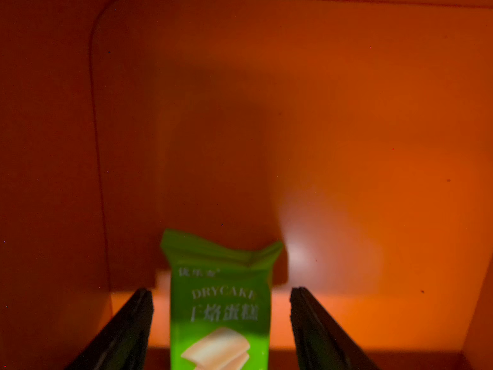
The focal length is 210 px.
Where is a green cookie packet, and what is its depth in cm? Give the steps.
Position in the image: (220, 279)
Endpoints: (170, 299), (270, 310)
Apparent span = √((270 - 170)² + (310 - 299)²) = 101 px
Real span ≈ 4.0 cm
Distance from the camera = focal length · real span / apparent span = 210 · 4.0 / 101 = 8.3 cm
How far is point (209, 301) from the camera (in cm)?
8.4
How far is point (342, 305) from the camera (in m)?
0.108
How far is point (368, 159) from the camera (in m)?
0.093
